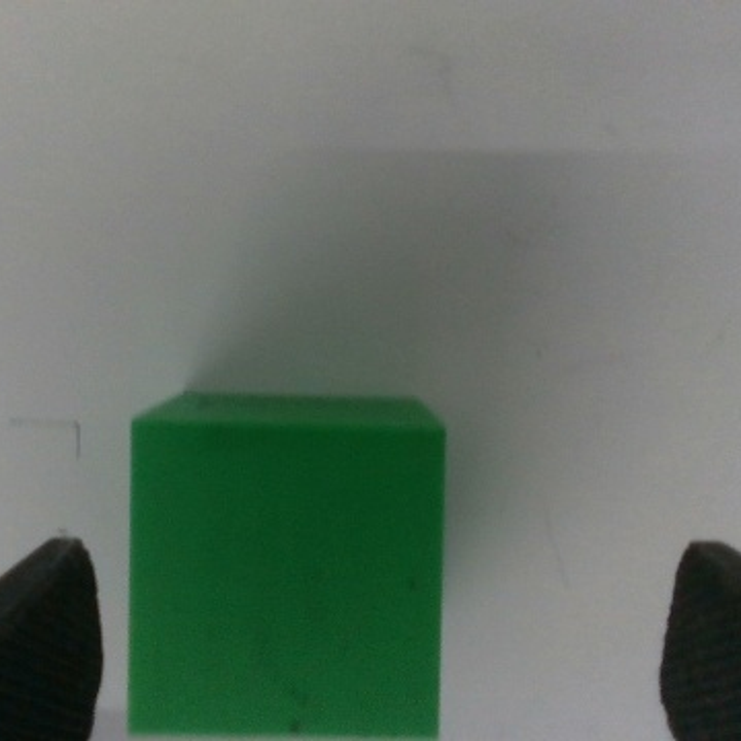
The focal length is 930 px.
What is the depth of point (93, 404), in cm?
19.0
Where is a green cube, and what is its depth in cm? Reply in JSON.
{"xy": [285, 569], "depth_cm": 14.7}
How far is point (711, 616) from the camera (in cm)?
10.5
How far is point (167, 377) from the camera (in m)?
0.190
